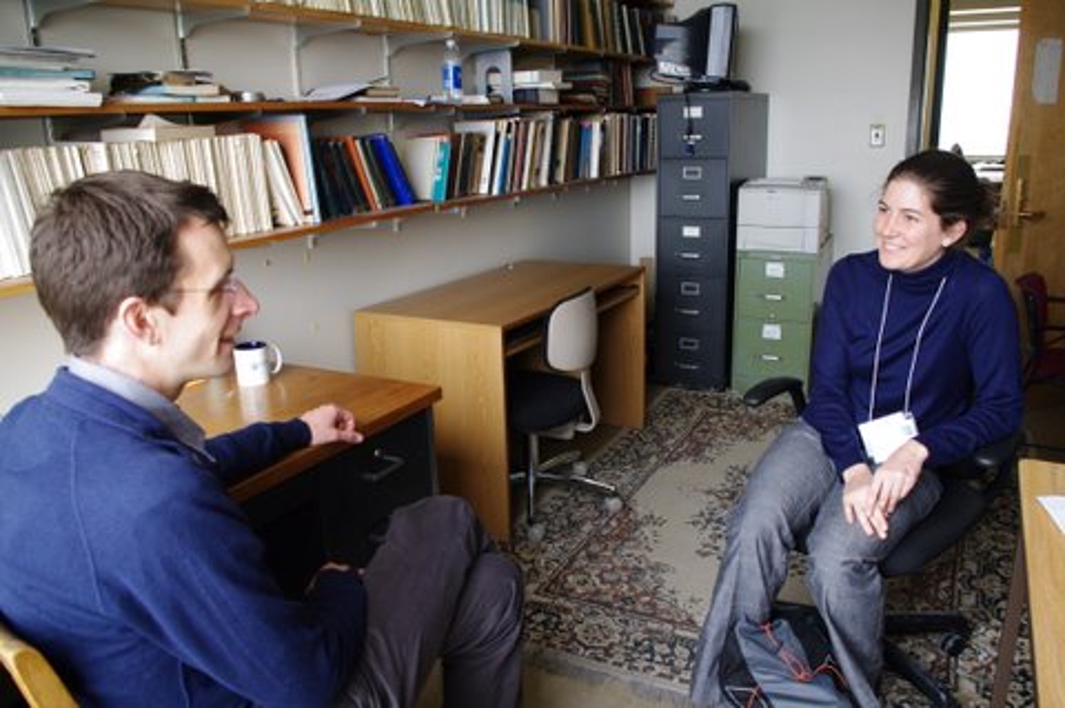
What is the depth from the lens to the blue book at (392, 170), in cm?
264.6
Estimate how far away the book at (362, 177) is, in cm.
250.8
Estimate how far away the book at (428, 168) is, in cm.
280.1
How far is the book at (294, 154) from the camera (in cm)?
221.5
